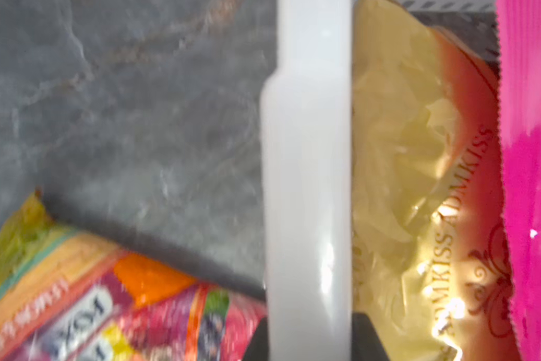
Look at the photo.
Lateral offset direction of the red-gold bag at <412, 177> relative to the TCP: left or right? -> right
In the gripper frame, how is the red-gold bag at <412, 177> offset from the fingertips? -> right 3.5 centimeters; up 2.4 centimeters; forward 3.4 centimeters
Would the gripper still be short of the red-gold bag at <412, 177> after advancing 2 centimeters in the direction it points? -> yep
